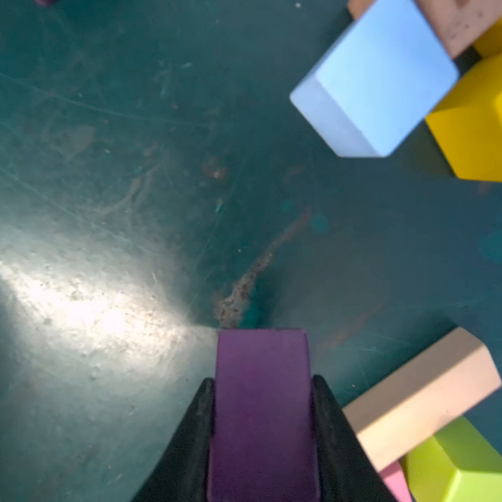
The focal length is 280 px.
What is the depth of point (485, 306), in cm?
13.3
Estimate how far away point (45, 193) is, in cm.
9.5
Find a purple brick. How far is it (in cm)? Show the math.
Pixel: (262, 464)
Edge pixels: (214, 415), (312, 415)
Span in pixels = 312 − 214 = 98 px
Physical span ≈ 2.8 cm
Distance = focal length × physical span / span in pixels = 280 × 2.8 / 98 = 8.0 cm
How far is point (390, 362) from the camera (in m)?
0.132
